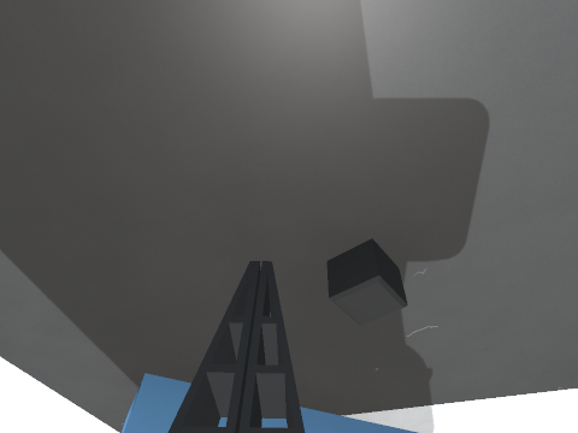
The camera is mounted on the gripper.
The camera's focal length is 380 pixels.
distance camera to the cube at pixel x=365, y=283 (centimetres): 10.9
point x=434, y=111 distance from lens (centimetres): 9.2
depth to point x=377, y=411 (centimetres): 20.5
